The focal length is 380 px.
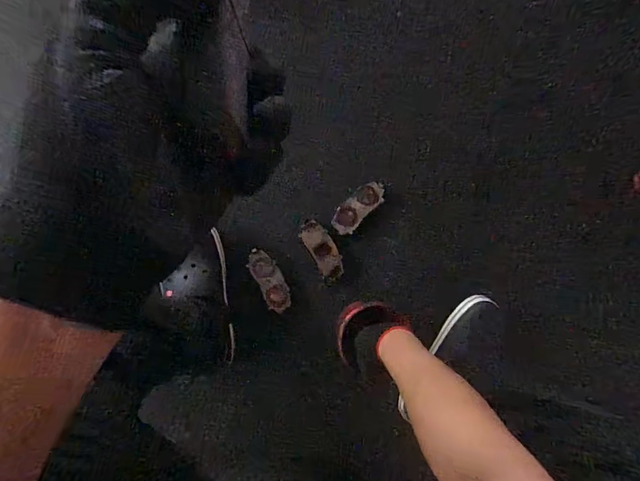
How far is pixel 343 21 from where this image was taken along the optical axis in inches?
26.92

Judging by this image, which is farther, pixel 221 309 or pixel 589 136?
pixel 221 309

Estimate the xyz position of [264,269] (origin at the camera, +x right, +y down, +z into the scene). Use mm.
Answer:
(-109, 57, 760)

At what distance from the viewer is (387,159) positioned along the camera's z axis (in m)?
0.770

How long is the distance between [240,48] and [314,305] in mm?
496

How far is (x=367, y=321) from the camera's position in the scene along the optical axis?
0.683 m

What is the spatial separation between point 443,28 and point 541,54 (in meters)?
0.165

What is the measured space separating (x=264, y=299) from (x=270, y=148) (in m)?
0.295

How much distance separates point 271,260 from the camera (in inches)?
30.05

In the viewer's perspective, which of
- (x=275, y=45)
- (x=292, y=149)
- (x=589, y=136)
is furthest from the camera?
(x=292, y=149)

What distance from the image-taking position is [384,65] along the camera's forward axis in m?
0.716

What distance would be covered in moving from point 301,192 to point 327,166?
0.238 ft

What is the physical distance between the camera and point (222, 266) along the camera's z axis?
0.725m

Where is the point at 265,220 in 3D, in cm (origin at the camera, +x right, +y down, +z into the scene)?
(-10.8, -3.9, 75.9)

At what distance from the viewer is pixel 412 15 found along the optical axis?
66.8 cm

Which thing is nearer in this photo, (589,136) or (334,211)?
(589,136)

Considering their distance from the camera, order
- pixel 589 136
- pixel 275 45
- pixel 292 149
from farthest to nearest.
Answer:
pixel 292 149 → pixel 275 45 → pixel 589 136

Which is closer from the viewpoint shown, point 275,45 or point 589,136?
point 589,136

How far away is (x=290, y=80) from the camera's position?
72.1cm

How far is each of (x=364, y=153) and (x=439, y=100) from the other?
0.555 ft

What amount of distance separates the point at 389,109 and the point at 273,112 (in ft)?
0.734

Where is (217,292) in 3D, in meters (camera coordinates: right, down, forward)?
(-0.192, 0.097, 0.720)

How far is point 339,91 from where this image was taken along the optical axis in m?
0.736
